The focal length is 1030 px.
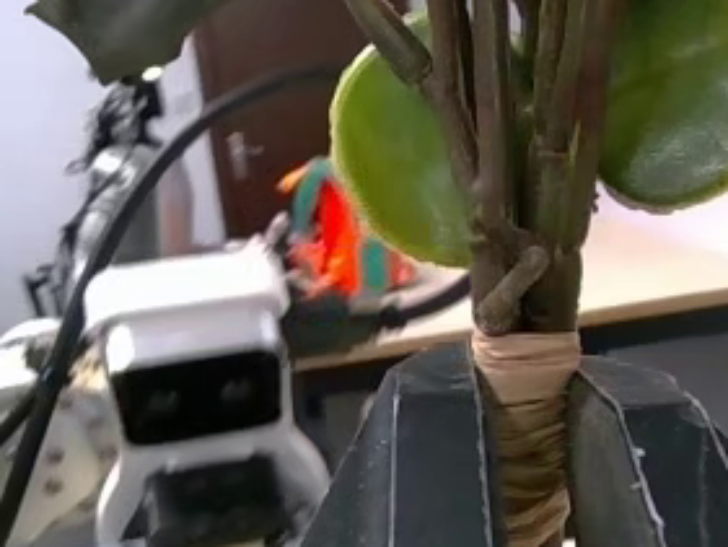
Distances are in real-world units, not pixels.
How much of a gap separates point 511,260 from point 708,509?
0.03 m

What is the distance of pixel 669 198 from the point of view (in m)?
0.10

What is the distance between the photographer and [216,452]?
276 millimetres

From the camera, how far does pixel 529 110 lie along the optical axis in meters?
0.09

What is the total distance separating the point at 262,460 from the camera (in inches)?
10.88

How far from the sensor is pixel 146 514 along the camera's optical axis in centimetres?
26.5

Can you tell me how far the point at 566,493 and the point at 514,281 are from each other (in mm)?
21

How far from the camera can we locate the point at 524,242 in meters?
0.10

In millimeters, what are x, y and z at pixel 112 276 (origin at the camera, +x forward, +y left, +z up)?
(291, 70, -1)

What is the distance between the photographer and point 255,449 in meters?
0.28

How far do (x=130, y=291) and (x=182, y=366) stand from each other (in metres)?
0.03

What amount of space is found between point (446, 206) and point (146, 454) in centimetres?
18.6

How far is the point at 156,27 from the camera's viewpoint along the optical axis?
118mm

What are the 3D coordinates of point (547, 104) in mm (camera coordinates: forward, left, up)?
(93, -17, 15)

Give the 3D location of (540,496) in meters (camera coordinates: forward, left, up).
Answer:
(0.096, -0.017, -0.021)

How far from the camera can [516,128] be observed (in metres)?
0.10
